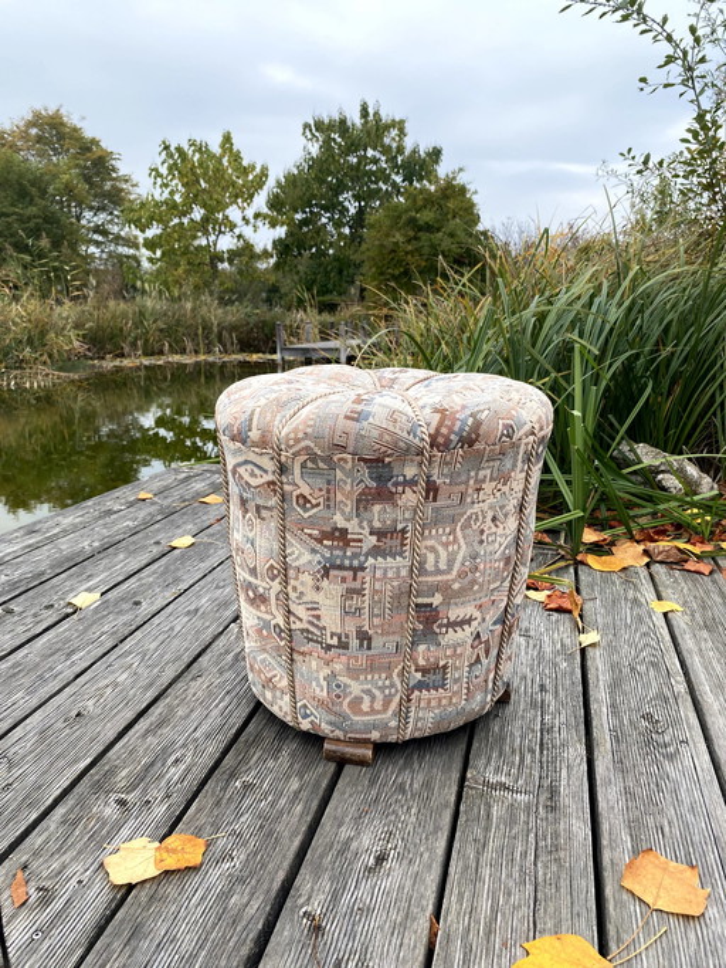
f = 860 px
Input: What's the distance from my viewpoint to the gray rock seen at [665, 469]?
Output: 195.8 cm
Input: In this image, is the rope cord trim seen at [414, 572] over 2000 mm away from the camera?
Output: No
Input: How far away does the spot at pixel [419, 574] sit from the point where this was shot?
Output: 108.2 cm
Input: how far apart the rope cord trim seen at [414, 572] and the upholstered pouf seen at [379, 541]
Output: 6.4 cm
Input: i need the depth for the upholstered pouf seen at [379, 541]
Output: 105.8 cm
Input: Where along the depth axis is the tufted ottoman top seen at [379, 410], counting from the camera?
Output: 102.1 cm
